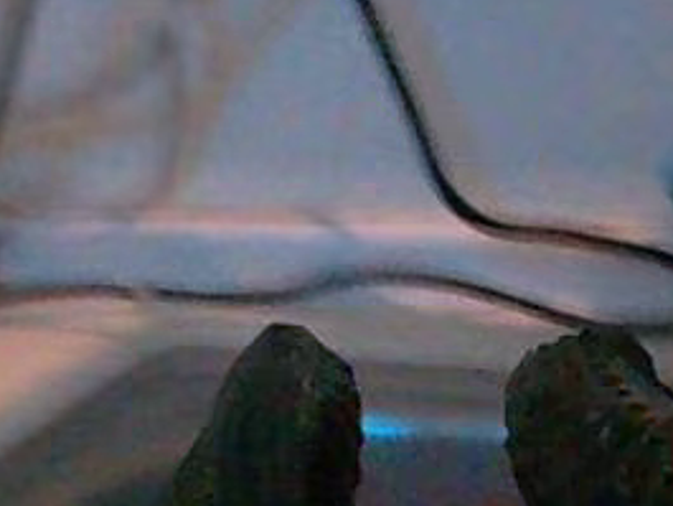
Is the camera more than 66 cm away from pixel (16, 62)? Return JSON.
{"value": false}

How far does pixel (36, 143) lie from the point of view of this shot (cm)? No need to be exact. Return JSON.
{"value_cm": 49}

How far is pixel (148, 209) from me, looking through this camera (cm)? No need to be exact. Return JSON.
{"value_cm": 49}

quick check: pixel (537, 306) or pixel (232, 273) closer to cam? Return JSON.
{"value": "pixel (537, 306)"}

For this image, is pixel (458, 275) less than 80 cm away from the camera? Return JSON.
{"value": true}

